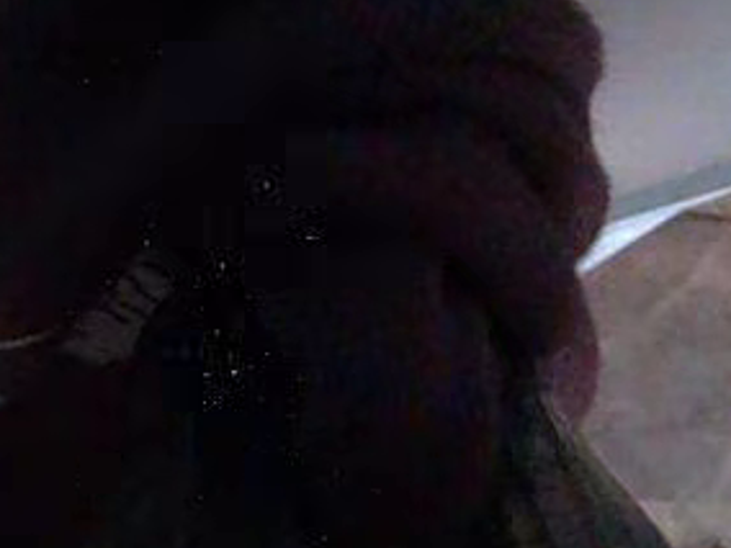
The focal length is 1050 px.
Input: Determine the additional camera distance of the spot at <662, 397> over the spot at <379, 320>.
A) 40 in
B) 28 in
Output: A
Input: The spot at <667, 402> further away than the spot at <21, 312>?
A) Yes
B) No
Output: A
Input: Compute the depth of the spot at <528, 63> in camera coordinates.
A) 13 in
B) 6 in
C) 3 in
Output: C
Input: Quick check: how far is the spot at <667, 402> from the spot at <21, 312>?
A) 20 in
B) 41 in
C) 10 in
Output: B
